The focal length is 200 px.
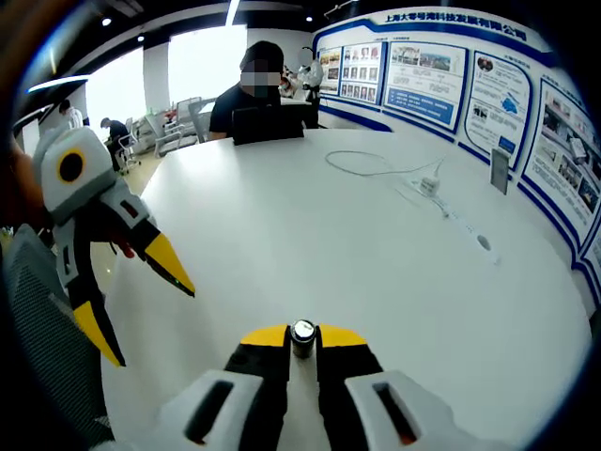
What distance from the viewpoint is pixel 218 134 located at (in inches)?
31.38

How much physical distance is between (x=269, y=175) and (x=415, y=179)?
1.118 feet

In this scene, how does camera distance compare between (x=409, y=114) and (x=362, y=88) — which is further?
(x=362, y=88)

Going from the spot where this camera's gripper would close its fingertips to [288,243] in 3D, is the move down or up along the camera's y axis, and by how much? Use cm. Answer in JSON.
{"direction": "up", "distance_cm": 4.8}

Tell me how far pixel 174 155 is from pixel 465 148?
90.37 inches

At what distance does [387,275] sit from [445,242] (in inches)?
5.48

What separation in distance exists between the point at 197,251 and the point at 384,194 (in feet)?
1.059

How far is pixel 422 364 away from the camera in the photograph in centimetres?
12.7

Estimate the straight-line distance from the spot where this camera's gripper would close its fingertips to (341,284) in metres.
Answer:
0.079

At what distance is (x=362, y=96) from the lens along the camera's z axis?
2469 millimetres

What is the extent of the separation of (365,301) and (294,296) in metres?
0.071

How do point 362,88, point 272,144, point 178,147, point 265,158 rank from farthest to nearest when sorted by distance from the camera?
point 362,88 → point 178,147 → point 272,144 → point 265,158

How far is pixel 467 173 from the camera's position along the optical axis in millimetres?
562

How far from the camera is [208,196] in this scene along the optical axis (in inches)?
12.29

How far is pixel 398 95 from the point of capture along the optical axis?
1.877m

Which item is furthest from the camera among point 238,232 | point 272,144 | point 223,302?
point 272,144

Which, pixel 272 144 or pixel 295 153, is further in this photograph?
pixel 272 144

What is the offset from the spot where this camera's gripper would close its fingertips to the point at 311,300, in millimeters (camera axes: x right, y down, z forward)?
(3, 3, 56)

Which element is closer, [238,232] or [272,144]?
[238,232]

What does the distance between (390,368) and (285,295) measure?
12.1 centimetres

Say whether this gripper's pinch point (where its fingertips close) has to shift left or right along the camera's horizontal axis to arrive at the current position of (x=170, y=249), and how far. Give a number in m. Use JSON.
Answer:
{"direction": "left", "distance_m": 0.096}

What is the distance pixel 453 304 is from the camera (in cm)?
17.2

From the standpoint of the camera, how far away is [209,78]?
9.011 feet

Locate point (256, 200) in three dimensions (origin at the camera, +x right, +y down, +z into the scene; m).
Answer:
(-0.075, -0.050, 0.305)

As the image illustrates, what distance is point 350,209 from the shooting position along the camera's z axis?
0.297 metres

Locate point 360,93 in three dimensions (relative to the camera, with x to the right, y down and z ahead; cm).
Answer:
(89.0, -219.9, 248.9)

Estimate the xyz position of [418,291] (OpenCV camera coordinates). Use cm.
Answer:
(12.8, 6.7, 18.8)
